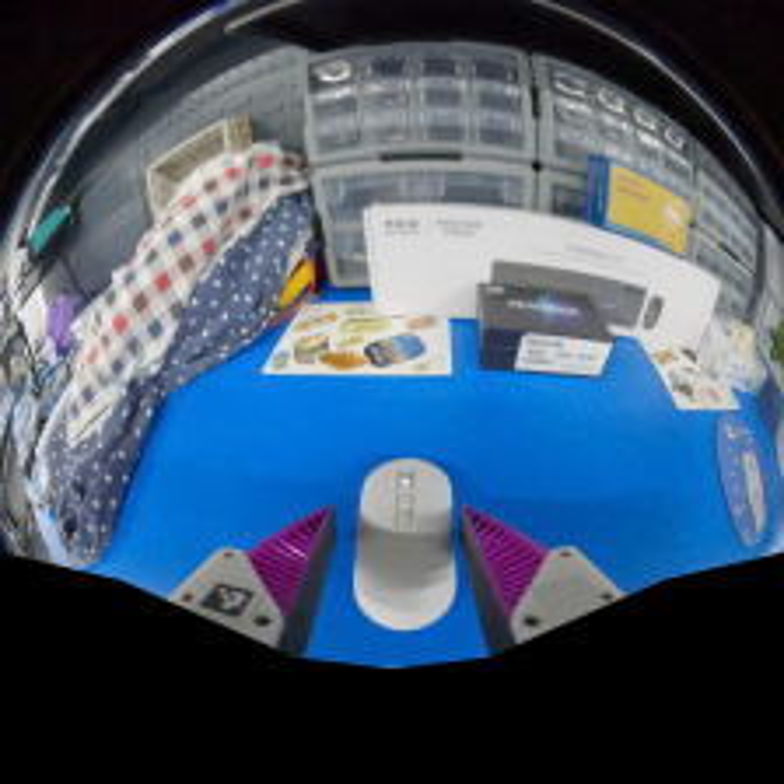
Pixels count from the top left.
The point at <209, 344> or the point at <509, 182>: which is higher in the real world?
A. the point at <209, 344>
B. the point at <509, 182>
B

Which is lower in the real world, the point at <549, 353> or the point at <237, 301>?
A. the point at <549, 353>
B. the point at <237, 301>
A

